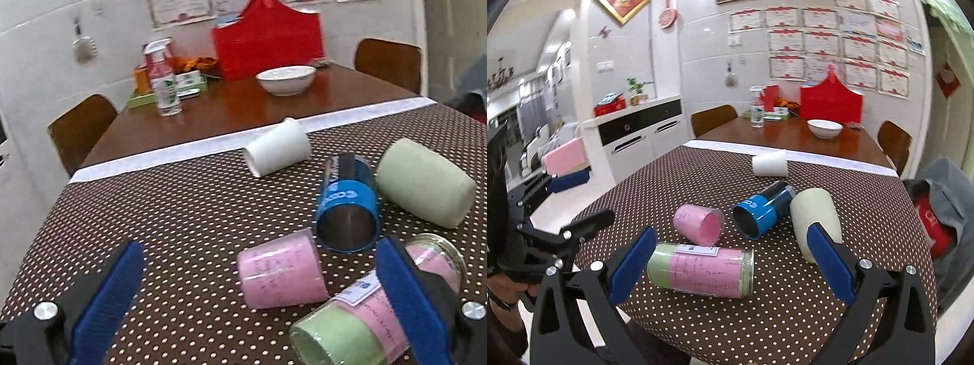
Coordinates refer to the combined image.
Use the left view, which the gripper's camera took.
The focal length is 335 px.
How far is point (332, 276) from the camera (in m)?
0.311
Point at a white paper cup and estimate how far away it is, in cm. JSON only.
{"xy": [278, 146], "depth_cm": 50.0}
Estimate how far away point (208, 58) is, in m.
1.321
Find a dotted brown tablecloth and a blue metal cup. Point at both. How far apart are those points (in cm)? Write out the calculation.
Dotted brown tablecloth: pixel (174, 223), depth ≈ 43.9 cm
Blue metal cup: pixel (347, 204), depth ≈ 31.1 cm
Offset in the image plane ≈ 20.5 cm
Depth offset = 43.9 − 31.1 = 12.8 cm
Straight-line distance = √(offset in the image plane² + depth offset²) = √(20.5² + 12.8²) = 24.2 cm
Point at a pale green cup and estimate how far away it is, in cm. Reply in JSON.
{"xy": [426, 180], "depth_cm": 32.7}
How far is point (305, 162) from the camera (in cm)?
53.8
